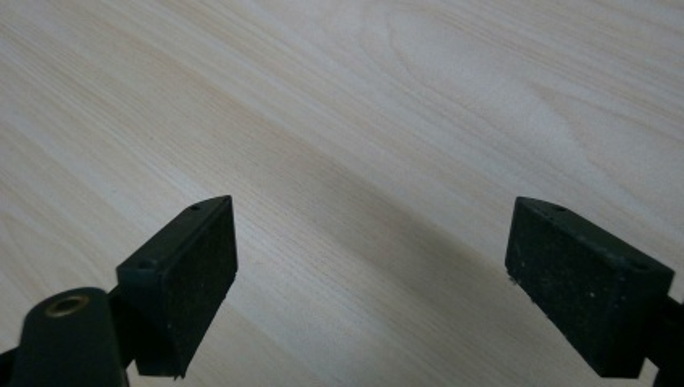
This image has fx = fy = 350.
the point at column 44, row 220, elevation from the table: 0 mm
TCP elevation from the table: 40 mm
